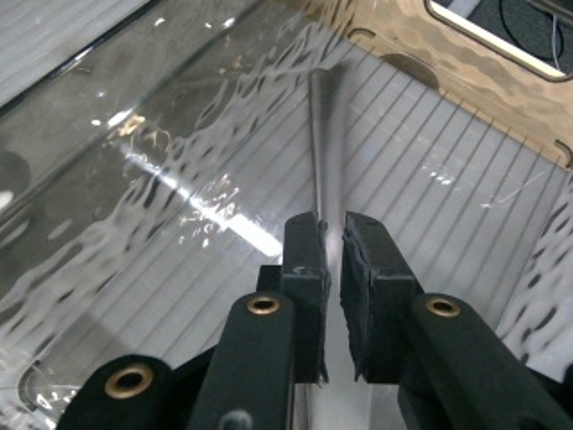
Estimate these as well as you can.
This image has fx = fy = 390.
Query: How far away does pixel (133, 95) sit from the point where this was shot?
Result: 148 mm
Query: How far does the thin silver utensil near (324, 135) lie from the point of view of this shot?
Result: 203 mm
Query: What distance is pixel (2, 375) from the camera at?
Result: 148 mm
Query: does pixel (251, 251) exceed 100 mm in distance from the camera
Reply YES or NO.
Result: YES
